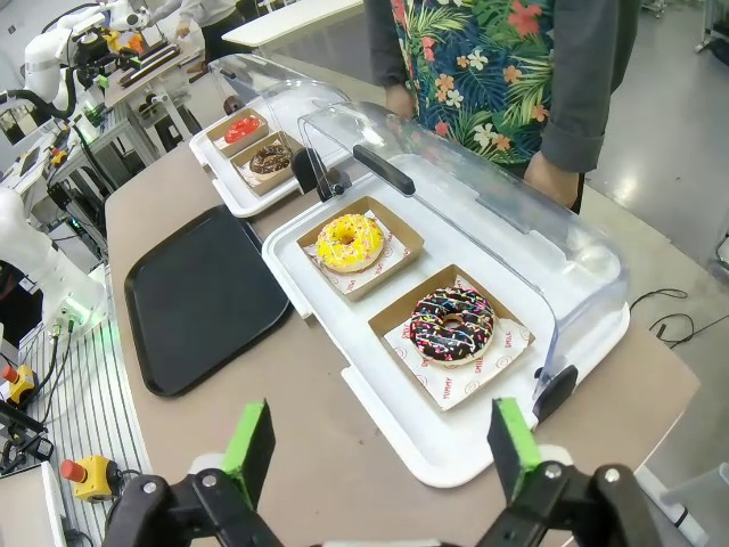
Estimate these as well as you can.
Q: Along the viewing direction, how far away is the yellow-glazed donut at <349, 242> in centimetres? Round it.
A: 57 cm.
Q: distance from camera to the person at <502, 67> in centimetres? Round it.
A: 51 cm.
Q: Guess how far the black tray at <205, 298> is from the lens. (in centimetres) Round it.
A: 62 cm.
